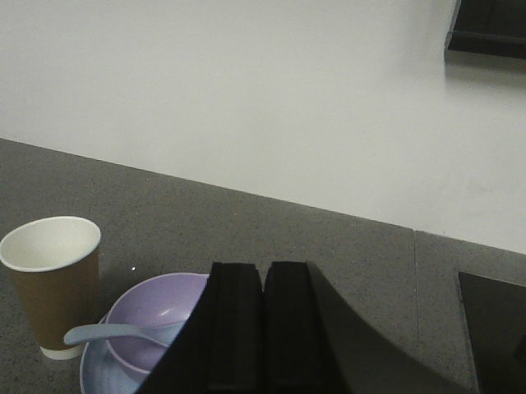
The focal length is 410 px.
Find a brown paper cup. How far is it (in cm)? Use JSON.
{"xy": [52, 279], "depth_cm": 36.7}
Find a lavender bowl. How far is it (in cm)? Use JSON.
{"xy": [152, 311], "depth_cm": 45.7}
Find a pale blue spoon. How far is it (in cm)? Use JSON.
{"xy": [108, 333], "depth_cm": 37.4}
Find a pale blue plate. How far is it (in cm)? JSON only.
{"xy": [94, 369], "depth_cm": 39.8}
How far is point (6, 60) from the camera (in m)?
0.831
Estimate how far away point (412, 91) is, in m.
0.623
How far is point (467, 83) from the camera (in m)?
0.596
